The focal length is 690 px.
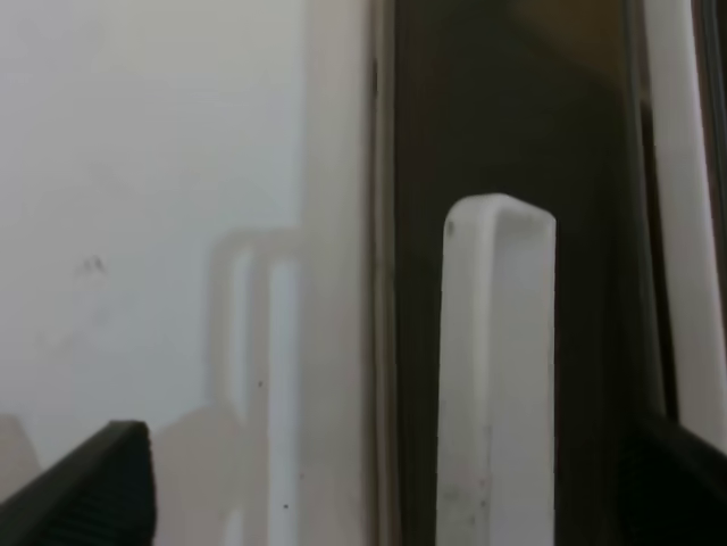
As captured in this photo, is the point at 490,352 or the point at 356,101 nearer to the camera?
the point at 490,352

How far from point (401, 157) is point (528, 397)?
0.09m

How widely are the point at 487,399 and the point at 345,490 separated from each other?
7.7 cm

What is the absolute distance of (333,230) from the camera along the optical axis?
0.20 metres

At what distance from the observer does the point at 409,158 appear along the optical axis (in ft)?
0.73

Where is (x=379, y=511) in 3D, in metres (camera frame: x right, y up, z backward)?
(0.004, -0.073, -0.215)

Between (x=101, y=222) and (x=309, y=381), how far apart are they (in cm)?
7.3

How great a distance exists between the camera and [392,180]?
22.1cm

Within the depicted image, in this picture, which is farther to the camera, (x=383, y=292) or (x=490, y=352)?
(x=383, y=292)

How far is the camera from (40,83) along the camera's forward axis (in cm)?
14.6

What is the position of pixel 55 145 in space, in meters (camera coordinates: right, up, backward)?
(-0.065, 0.027, -0.147)

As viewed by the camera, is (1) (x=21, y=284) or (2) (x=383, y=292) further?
(2) (x=383, y=292)

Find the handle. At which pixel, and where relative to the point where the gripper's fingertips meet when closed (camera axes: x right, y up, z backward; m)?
(496,377), offset (0.026, 0.007, -0.032)

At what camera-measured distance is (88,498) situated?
0.320 ft

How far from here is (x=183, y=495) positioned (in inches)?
6.49

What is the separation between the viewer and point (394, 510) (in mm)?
214

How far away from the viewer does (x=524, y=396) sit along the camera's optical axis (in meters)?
0.16
